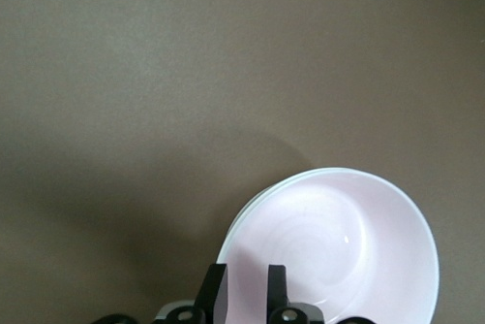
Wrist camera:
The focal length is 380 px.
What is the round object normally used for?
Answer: Holding food
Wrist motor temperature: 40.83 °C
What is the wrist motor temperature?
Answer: The wrist motor temperature is 40.83 °C.
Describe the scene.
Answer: A pale pink, round bowl sits on a plain brownish-grey surface. Two black gripper fingers reach in from the bottom edge, near the bowl's left side. A soft shadow falls to the left of the bowl.
Gripper needs to go left or right to reach the pink bowl seen at <346, 268>?
Answer: right
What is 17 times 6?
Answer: 17 times 6 is 102.
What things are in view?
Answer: A pale pink bowl, black gripper fingers, a brownish surface
Tell me the distance from the viewpoint to the pink bowl seen at <346, 268>. Roughly is fine.
Answer: 211 mm
